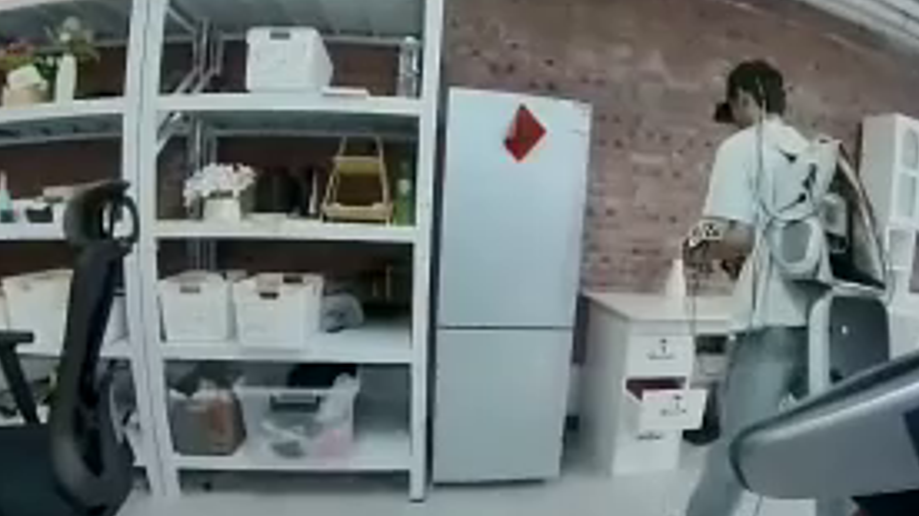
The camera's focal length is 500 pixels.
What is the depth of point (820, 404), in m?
0.158
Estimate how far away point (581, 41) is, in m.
2.300
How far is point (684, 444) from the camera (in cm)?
243.7
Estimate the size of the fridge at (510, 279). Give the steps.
Actual span ≈ 148.1 cm
Endpoints: (503, 480), (517, 94)
Apparent span = √((517 − 503)² + (480 − 94)²) = 386 px
